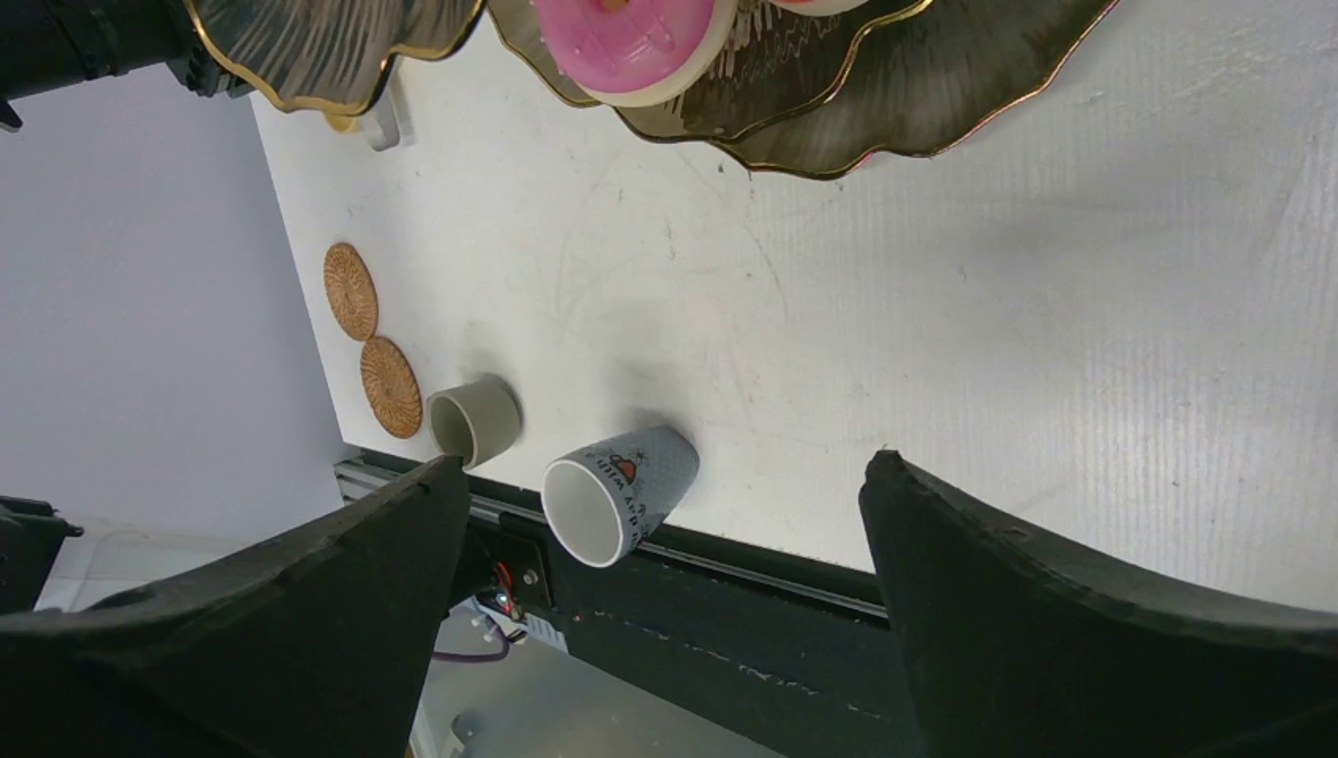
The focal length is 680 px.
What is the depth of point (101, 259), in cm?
66.2
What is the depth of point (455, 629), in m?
0.732
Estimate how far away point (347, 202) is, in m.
0.642
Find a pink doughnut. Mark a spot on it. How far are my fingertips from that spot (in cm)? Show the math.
Where the fingertips would meet: at (663, 466), depth ≈ 14.9 cm
Pink doughnut: at (633, 48), depth ≈ 20.5 cm
Ahead = object depth − fingertip depth = 20.5 − 14.9 = 5.6 cm
Right of the fingertips ≈ -1.0 cm
Down from the fingertips ≈ -11.9 cm
Distance = √(ahead² + right² + down²) = √(5.6² + (-1.0)² + (-11.9)²) = 13.2 cm
